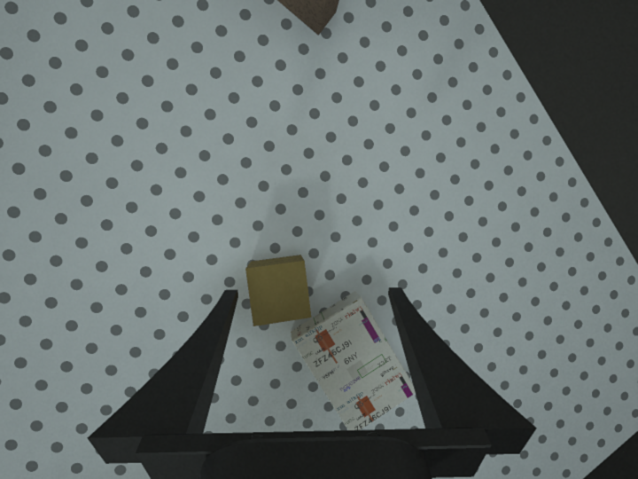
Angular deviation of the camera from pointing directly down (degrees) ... 8
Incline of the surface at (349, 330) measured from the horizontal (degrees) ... 0
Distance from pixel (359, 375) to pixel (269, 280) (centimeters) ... 10.3
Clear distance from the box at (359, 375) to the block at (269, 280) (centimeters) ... 1.3
